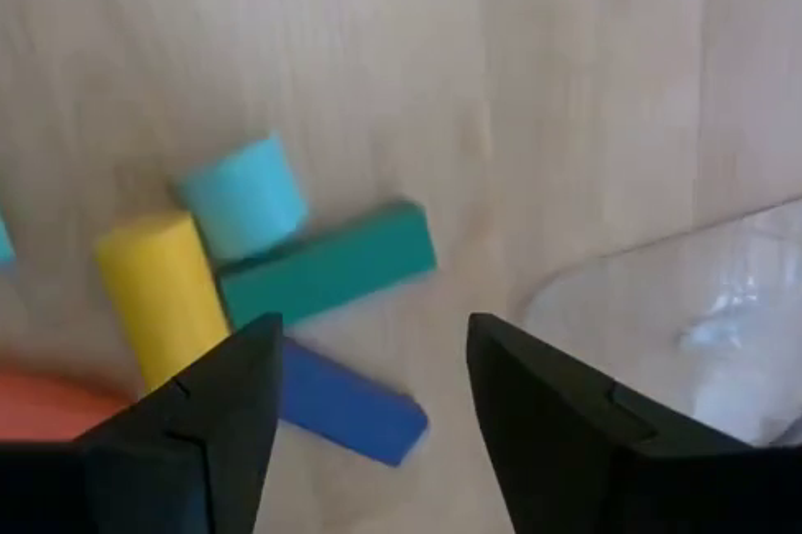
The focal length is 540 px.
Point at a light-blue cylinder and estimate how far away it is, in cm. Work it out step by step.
Pixel: (244, 194)
Endpoints: (224, 156), (270, 248)
Size in the image = √((270 − 224)² + (248 − 156)²) = 103 px
Physical size ≈ 3.2 cm
Distance from the camera = focal length × physical size ÷ size in the image = 540 × 3.2 ÷ 103 = 16.8 cm
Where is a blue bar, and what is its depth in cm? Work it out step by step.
Pixel: (347, 403)
Endpoints: (328, 440), (361, 373)
Size in the image = √((361 − 328)² + (440 − 373)²) = 75 px
Physical size ≈ 2.7 cm
Distance from the camera = focal length × physical size ÷ size in the image = 540 × 2.7 ÷ 75 = 19.4 cm
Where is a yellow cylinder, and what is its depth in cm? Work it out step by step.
Pixel: (161, 294)
Endpoints: (117, 314), (213, 280)
Size in the image = √((213 − 117)² + (314 − 280)²) = 102 px
Physical size ≈ 2.9 cm
Distance from the camera = focal length × physical size ÷ size in the image = 540 × 2.9 ÷ 102 = 15.4 cm
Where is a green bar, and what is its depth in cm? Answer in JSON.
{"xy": [331, 263], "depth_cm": 17.9}
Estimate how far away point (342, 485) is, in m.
0.22
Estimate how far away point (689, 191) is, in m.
0.23
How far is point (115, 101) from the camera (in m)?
0.16
